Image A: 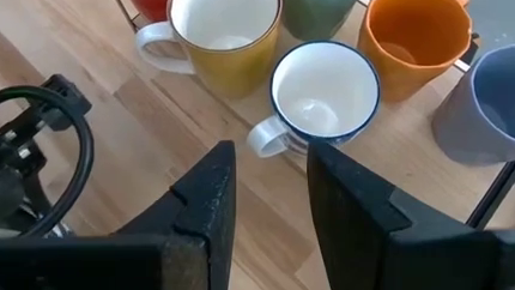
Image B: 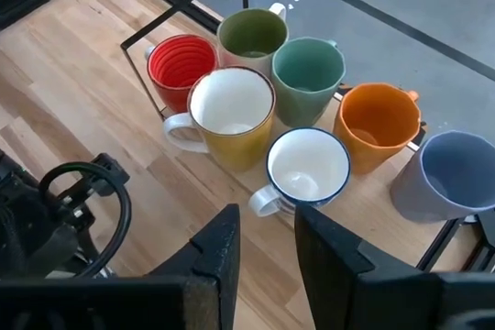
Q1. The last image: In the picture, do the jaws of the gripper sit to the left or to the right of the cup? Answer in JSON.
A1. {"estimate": "left"}

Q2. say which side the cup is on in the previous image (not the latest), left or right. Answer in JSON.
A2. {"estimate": "right"}

